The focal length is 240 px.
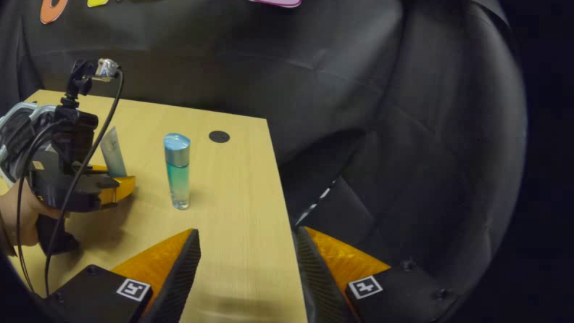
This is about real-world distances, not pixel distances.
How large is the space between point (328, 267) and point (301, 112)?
0.755 metres

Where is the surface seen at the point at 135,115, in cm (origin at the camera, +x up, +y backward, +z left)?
(15.4, -59.6, 44.8)

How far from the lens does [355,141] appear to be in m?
0.945

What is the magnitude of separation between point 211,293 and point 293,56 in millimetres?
719

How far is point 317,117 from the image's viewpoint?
33.13 inches

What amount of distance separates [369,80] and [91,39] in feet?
3.233

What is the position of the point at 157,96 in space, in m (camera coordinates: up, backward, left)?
(0.244, -0.671, 0.419)

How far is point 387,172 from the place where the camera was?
82.2cm

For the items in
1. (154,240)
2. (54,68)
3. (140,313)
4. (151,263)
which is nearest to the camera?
(140,313)

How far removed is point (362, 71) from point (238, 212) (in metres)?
0.660

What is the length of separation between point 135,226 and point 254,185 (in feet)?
0.904

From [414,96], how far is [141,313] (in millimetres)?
857

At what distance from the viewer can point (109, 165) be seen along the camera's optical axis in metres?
0.328

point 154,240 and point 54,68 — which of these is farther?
point 54,68

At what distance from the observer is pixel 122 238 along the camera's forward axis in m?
0.301

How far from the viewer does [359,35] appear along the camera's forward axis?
66.4 cm

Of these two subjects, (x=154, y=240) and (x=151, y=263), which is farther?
(x=154, y=240)

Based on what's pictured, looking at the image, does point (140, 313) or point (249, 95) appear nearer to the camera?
point (140, 313)

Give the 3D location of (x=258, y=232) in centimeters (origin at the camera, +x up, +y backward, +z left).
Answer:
(-15.1, -42.6, 4.9)

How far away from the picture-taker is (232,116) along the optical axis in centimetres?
76.3

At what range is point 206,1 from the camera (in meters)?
0.499

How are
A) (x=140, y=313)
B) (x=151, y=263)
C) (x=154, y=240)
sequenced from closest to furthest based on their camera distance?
(x=140, y=313)
(x=151, y=263)
(x=154, y=240)

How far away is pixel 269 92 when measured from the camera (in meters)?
0.744
